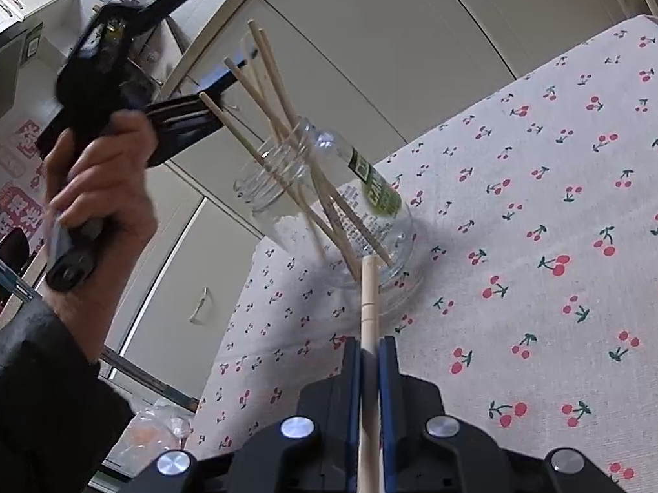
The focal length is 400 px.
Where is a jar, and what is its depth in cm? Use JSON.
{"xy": [315, 160], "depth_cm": 23.3}
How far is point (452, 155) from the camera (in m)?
0.32
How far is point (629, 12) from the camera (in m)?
0.63
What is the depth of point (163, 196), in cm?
129.7
